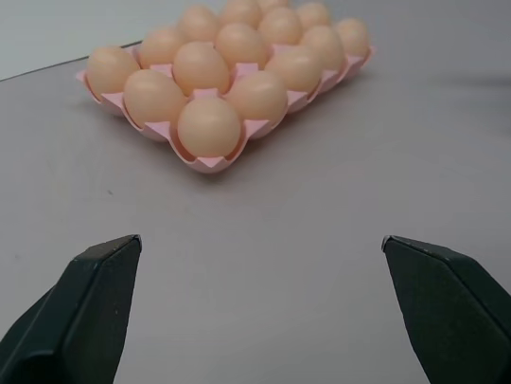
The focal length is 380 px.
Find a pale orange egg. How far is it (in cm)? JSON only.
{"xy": [110, 65], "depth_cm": 24.8}
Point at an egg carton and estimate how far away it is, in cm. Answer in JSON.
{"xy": [161, 132], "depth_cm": 22.9}
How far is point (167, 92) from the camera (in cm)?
23.8
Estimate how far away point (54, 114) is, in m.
0.278
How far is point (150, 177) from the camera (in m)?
0.245
